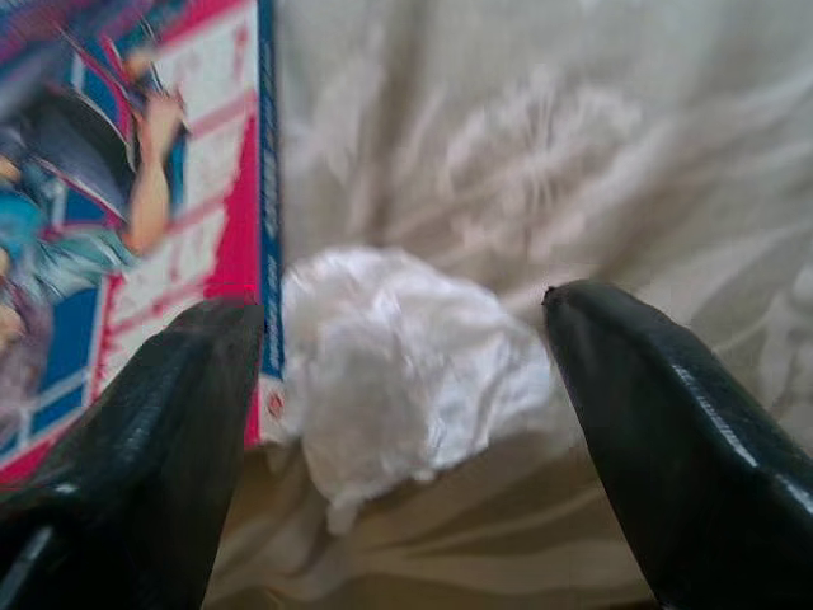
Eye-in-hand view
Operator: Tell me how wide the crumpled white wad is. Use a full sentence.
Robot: Side to side, the width of the crumpled white wad is about 2.4 inches.
